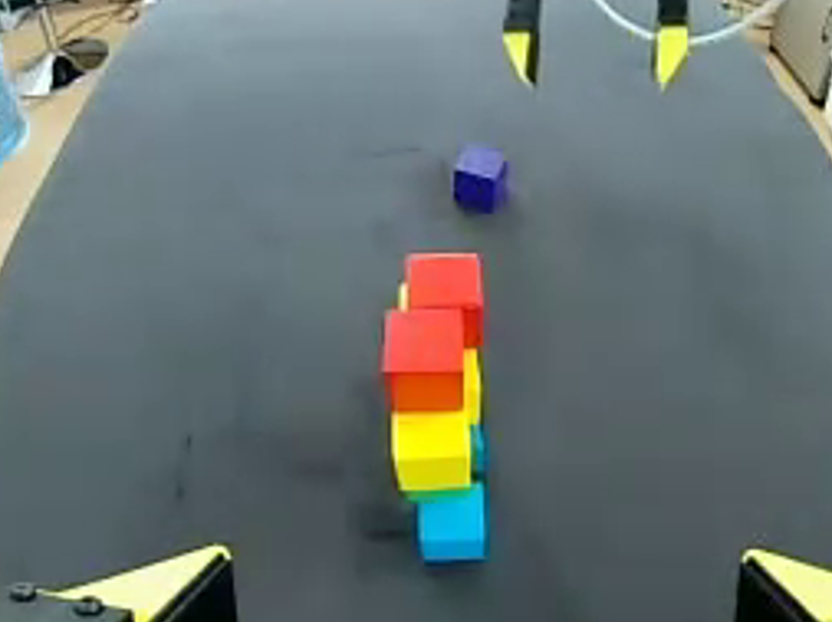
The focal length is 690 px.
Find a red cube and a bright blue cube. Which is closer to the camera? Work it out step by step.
Red cube: at (425, 340), depth ≈ 27.0 cm
Bright blue cube: at (455, 521), depth ≈ 31.1 cm
Comparison: 27.0 < 31.1
Answer: red cube
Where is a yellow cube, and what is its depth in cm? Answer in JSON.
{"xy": [432, 442], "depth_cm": 27.5}
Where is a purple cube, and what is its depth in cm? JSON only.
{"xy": [485, 169], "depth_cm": 47.1}
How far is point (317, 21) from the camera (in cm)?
67.7
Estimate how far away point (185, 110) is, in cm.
56.9
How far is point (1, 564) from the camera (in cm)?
30.1
